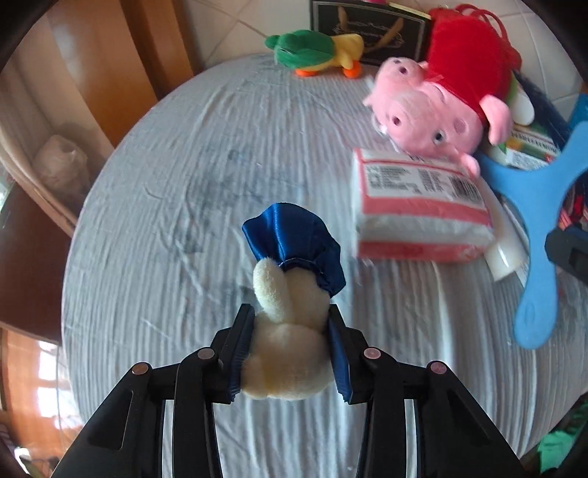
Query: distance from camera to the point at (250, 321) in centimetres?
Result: 9.9
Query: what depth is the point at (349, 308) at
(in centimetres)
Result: 14.5
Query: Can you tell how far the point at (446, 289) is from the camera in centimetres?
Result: 14.3
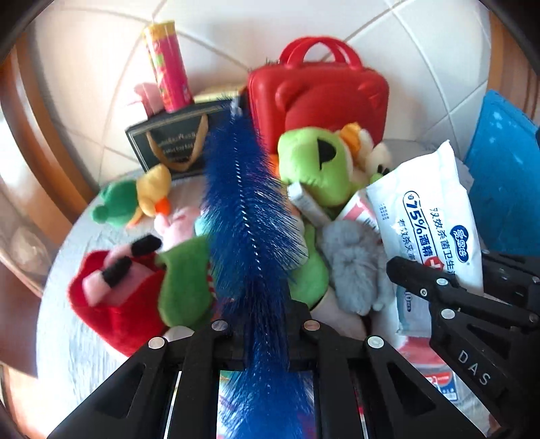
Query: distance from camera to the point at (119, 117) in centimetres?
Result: 43.0
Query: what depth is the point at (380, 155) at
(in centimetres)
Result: 23.4
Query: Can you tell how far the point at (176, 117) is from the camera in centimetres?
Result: 36.0
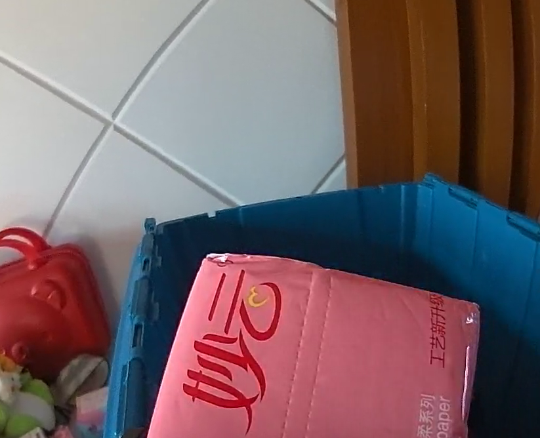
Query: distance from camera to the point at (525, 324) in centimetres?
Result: 35.7
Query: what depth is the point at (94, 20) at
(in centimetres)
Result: 65.6
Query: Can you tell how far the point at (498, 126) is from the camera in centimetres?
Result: 71.5
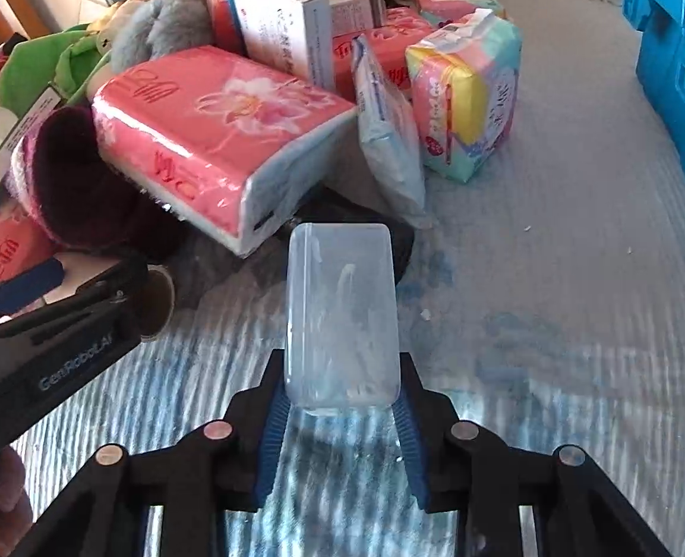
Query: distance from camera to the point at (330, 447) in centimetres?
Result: 16.2
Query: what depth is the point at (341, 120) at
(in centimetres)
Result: 16.0
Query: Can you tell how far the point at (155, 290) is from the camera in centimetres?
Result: 18.6
